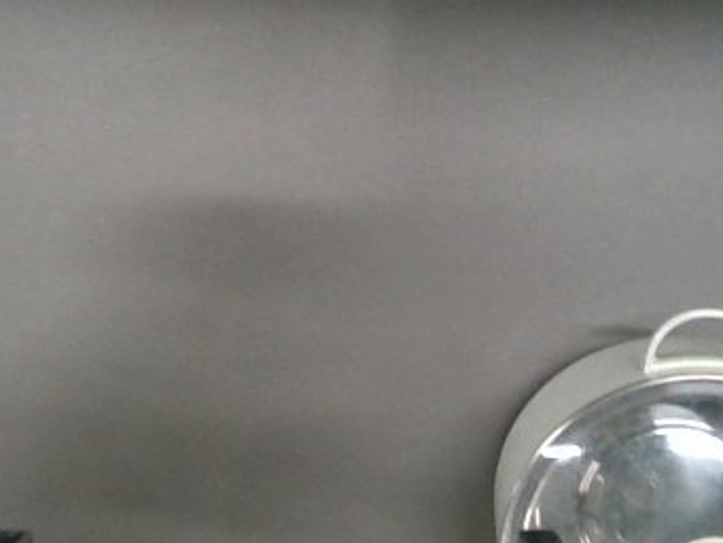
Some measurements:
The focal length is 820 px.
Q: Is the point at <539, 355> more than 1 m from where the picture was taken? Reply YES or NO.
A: NO
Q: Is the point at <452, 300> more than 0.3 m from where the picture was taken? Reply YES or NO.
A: YES
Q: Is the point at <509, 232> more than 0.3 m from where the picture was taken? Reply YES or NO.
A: YES
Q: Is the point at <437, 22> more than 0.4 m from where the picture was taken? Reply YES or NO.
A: YES
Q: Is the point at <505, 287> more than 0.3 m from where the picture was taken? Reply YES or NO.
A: YES
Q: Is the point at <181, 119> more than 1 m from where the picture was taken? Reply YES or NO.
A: NO
